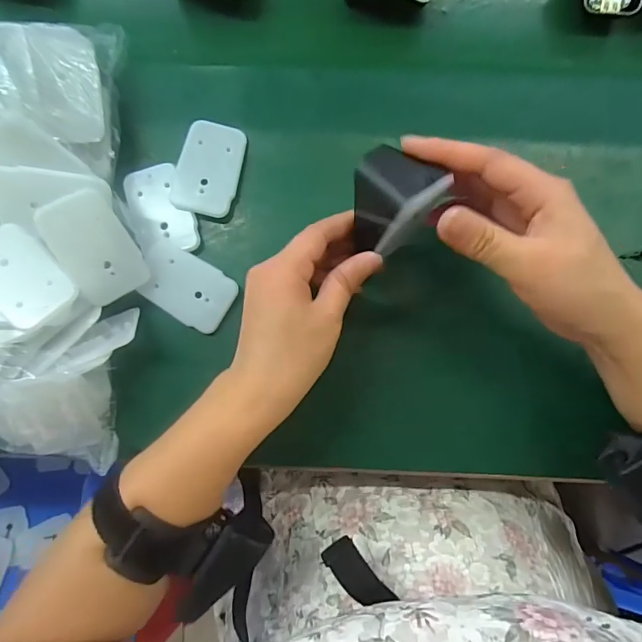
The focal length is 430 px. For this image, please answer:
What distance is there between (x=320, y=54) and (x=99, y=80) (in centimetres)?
16.2

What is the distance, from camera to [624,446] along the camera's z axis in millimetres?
242

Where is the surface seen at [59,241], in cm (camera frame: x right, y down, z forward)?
(-16.2, -5.0, 26.4)

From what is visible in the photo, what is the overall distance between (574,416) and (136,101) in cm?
38.1

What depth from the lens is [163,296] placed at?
0.305 meters

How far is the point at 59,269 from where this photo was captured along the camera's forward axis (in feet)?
0.878

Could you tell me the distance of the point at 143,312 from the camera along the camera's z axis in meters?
0.304

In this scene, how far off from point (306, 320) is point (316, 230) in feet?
0.176

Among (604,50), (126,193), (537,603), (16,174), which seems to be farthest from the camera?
(604,50)

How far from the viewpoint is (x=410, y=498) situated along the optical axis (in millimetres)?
341

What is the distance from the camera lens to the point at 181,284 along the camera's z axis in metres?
0.304

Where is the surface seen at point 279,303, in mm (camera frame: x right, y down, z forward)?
(-22, -9, 227)

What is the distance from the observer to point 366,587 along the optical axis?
0.861 feet

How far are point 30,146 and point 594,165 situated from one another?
384 millimetres

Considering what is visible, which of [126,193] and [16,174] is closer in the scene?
[16,174]

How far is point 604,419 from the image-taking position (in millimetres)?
273

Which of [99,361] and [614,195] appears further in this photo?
[614,195]

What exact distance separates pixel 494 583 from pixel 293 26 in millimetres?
431

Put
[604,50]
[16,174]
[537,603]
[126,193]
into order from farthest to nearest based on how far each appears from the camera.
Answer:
[604,50] > [126,193] > [16,174] > [537,603]

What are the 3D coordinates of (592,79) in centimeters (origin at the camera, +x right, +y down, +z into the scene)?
(22.1, -19.7, 34.7)

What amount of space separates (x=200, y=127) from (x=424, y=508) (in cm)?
33.3

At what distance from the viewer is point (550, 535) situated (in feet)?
1.089

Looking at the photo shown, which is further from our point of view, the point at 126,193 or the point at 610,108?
the point at 610,108
